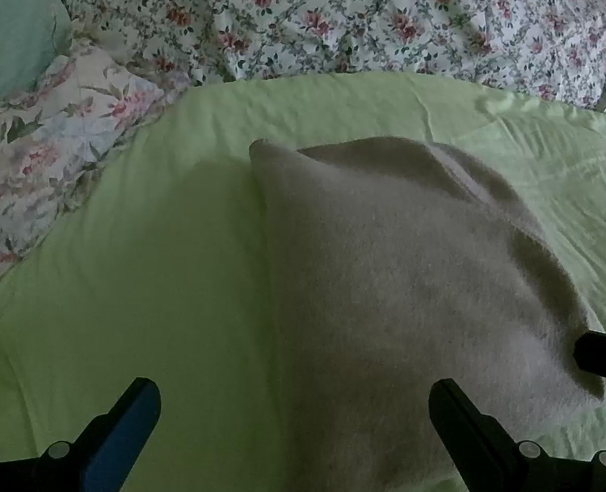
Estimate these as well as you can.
Which is at a greater distance from the camera, the light green sheet at pixel (x=143, y=302) or the floral pillow at pixel (x=33, y=155)? the floral pillow
The floral quilt at pixel (x=354, y=13) is less than 22 cm from camera, true? (yes/no) no
What's the z-distance of the fuzzy pale grey garment at pixel (x=406, y=313) from the camera? 16.5 cm
Nearer to camera: the surface at (x=147, y=190), or the surface at (x=134, y=344)? the surface at (x=134, y=344)
Distance of the floral pillow at pixel (x=33, y=155) relative to the floral quilt at pixel (x=354, y=13)? 52.3 cm
